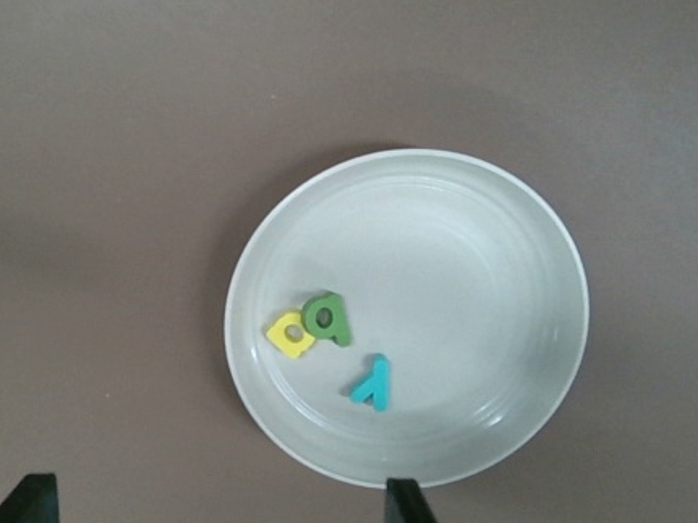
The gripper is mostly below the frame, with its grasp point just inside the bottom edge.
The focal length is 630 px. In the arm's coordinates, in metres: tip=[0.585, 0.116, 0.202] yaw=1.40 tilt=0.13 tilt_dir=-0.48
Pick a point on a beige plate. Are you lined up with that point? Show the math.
Beige plate: pixel (459, 253)
Going straight down, the gripper lands at: (258, 294)
Gap right in the image ≈ 0.112 m
Gap up in the image ≈ 0.021 m
Image right, in the arm's axes = (cos(yaw), sin(yaw)) = (cos(1.40), sin(1.40)) = (0.170, 0.985)
Image up, in the arm's axes = (-sin(yaw), cos(yaw)) = (-0.985, 0.170)
Move = gap right · image right + gap up · image up = 0.112 · (0.170, 0.985) + 0.021 · (-0.985, 0.170) = (-0.002, 0.114) m
New position = tip + move = (0.585, 0.116) + (-0.002, 0.114) = (0.583, 0.230) m
Length of the move = √((-0.002)² + 0.114²) = 0.114 m
Lined up (within 0.02 m)? 0.114 ≥ 0.02, so no
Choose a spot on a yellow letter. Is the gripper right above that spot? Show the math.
Yellow letter: pixel (292, 335)
Going straight down, the gripper lands at: (258, 294)
Gap right in the image ≈ 0.019 m
Gap up in the image ≈ -0.028 m
Image right, in the arm's axes = (cos(yaw), sin(yaw)) = (cos(1.40), sin(1.40)) = (0.170, 0.985)
Image up, in the arm's axes = (-sin(yaw), cos(yaw)) = (-0.985, 0.170)
Move = gap right · image right + gap up · image up = 0.019 · (0.170, 0.985) + (-0.028) · (-0.985, 0.170) = (0.031, 0.014) m
New position = tip + move = (0.585, 0.116) + (0.031, 0.014) = (0.616, 0.130) m
Length of the move = √(0.031² + 0.014²) = 0.034 m
Lined up (within 0.02 m)? 0.034 ≥ 0.02, so no
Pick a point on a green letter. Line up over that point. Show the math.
Green letter: pixel (326, 318)
Going straight down, the gripper lands at: (258, 294)
Gap right in the image ≈ 0.038 m
Gap up in the image ≈ -0.016 m
Image right, in the arm's axes = (cos(yaw), sin(yaw)) = (cos(1.40), sin(1.40)) = (0.170, 0.985)
Image up, in the arm's axes = (-sin(yaw), cos(yaw)) = (-0.985, 0.170)
Move = gap right · image right + gap up · image up = 0.038 · (0.170, 0.985) + (-0.016) · (-0.985, 0.170) = (0.022, 0.035) m
New position = tip + move = (0.585, 0.116) + (0.022, 0.035) = (0.607, 0.151) m
Length of the move = √(0.022² + 0.035²) = 0.041 m
Already lined up (within 0.02 m)? 0.041 ≥ 0.02, so no
